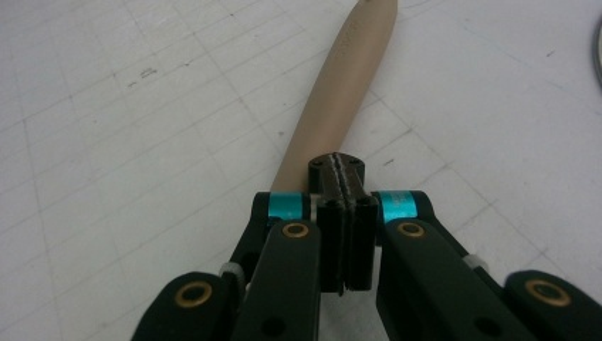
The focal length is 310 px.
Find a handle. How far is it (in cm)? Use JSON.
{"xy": [348, 73], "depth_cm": 10.1}
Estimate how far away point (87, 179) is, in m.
0.130
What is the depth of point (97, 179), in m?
0.129
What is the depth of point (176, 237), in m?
0.112
